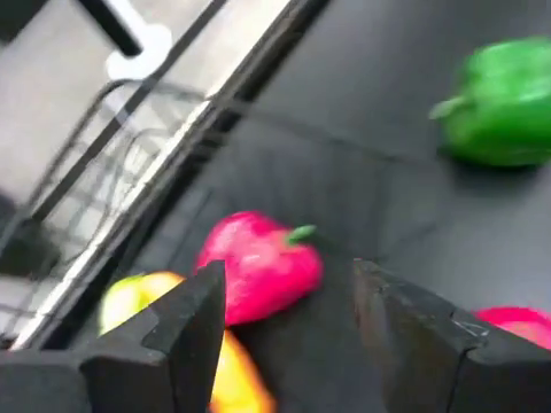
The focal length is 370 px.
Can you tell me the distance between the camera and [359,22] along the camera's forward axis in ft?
1.166

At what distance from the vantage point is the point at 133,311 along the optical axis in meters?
0.247

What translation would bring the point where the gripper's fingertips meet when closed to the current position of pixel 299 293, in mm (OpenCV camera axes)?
(11, 38, 140)

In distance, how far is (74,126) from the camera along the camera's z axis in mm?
1591

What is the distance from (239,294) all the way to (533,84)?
213 mm

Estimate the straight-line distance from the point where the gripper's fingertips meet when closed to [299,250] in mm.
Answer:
143

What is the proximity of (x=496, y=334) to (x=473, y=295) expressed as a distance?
21.1cm

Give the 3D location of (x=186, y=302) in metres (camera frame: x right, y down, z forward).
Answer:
(-0.018, 0.019, 0.074)

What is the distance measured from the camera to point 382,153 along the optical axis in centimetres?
30.3

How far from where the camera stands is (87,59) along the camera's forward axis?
172.8cm

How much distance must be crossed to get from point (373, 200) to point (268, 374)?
151mm

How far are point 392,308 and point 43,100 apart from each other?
2.062 m

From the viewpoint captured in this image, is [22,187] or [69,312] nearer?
[69,312]

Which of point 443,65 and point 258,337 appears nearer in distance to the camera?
point 258,337

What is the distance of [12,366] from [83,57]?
206.5cm

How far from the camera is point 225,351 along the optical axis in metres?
0.240

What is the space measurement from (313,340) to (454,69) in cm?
24.5

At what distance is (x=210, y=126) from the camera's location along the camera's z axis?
34.4 centimetres

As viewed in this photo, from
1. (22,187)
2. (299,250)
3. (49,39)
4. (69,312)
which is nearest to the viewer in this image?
(299,250)

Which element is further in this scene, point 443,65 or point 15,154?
point 15,154

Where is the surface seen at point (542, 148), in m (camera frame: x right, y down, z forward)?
(0.168, -0.036, 0.242)

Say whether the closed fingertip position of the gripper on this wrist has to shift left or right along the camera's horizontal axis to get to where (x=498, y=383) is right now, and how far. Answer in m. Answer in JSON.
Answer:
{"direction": "right", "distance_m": 0.026}

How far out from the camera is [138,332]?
0.204 feet

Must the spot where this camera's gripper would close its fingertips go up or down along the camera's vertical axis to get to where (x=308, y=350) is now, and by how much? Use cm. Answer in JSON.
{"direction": "down", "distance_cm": 8.2}

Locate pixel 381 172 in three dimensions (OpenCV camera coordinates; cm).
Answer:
(8.3, -2.7, 29.8)

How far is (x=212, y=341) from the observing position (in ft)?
0.275

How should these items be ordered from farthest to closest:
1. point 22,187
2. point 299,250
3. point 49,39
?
point 49,39 > point 22,187 > point 299,250
